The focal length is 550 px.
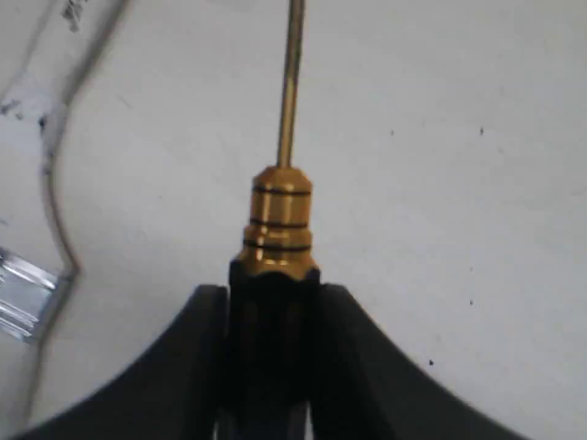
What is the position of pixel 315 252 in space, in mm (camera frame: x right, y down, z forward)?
(9, 13, 231)

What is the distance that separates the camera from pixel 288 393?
9.2 centimetres

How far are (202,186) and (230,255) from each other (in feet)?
0.10

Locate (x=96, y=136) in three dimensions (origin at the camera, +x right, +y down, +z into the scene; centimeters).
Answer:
(-8.6, -3.7, 23.5)

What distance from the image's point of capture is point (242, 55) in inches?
9.51

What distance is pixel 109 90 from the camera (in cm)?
23.8

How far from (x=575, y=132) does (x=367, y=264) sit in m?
0.10

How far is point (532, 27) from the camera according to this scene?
246 millimetres

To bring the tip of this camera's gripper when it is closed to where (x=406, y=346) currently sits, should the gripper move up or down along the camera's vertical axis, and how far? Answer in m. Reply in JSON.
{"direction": "down", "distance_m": 0.028}

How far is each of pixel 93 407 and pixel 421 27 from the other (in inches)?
8.86

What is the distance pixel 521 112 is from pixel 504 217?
1.83 inches

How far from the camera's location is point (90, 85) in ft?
0.78

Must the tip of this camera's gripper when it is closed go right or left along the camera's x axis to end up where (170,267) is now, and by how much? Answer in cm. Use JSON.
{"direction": "left", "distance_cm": 4.7}

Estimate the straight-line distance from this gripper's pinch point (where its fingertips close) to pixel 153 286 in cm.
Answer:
11.8

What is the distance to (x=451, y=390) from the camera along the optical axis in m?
0.23

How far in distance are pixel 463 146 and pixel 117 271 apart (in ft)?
0.51

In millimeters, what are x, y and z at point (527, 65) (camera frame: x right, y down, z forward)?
(101, -67, 244)

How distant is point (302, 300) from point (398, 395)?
0.110 feet

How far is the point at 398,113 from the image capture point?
240 mm

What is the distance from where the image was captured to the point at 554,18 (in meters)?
0.25

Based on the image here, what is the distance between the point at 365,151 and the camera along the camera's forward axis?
0.778ft

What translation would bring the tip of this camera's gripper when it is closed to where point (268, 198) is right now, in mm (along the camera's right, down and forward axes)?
(0, -28, -16)
